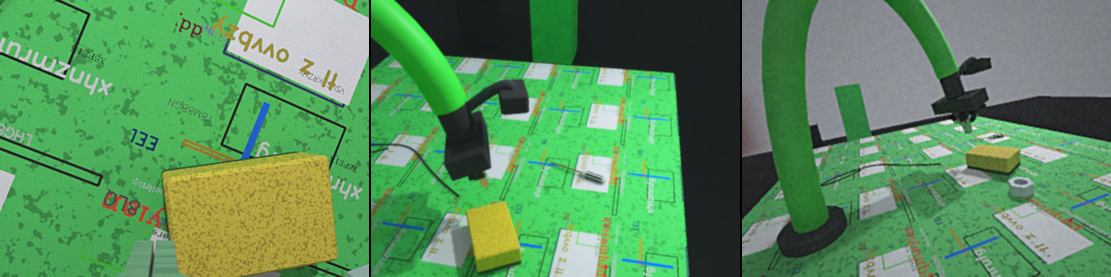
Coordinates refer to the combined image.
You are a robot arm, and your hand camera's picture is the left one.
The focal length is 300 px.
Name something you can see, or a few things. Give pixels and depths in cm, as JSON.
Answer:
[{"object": "sponge", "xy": [250, 215], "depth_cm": 16.2}]

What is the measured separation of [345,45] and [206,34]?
3.73 inches

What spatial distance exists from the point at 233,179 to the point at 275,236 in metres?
0.039

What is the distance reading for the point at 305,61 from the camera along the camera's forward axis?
7.87 inches

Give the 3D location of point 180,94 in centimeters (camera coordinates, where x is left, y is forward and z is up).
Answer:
(0.3, 19.1, 2.8)

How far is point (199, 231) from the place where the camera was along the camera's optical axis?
15.9cm

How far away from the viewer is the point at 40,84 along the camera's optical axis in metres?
0.181

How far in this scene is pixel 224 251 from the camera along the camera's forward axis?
161 mm

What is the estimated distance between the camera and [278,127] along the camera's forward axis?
19.9 centimetres

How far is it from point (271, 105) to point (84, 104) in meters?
0.118

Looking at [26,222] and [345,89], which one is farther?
[345,89]

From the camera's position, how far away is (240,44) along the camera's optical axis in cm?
19.5

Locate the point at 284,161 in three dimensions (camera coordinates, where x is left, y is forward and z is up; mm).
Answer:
(-55, 165, -12)

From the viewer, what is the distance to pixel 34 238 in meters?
0.183

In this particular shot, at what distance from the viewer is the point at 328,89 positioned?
202mm

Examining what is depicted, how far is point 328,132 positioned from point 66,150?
170 mm
